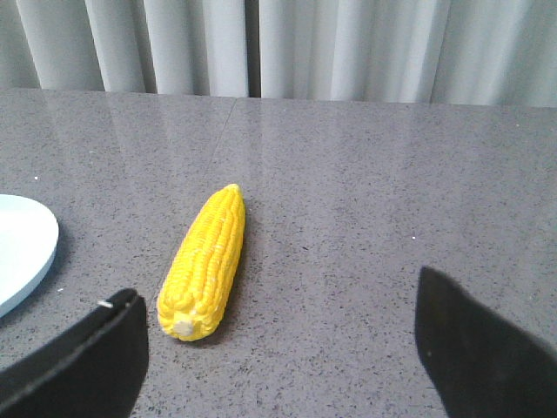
- The plate at column 28, row 224 stays put; if you carried the corn at column 194, row 293 there, would you move it right or left across the image?
- Left
- Please state whether the corn at column 194, row 293 is down or up from the plate at column 28, row 224 in the image frame.
- Down
